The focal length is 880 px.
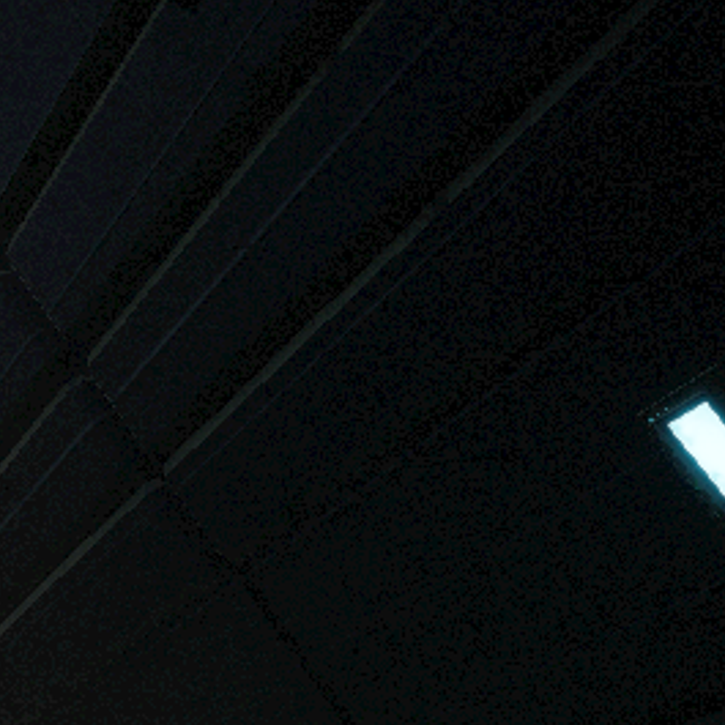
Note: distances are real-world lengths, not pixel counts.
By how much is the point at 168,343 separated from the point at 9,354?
1.48 metres

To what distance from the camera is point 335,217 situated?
499cm

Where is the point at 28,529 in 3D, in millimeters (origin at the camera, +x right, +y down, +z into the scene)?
(-2652, 1299, 6593)

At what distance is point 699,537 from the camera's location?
15.2ft

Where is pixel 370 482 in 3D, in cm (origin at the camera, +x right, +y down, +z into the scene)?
(4, 76, 541)

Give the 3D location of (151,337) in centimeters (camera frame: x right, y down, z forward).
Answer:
(-137, -14, 569)

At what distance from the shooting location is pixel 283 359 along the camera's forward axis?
531 centimetres

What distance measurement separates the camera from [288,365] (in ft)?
17.3

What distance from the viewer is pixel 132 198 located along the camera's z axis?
18.2 ft

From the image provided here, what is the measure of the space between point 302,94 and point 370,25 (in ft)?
1.62

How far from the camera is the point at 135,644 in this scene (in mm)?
6620

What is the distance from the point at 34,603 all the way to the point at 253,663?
2.03m

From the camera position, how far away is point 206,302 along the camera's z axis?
5.45 meters

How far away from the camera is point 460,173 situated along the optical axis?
16.0ft

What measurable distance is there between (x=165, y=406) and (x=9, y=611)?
3.03m

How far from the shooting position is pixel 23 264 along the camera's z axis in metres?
6.06
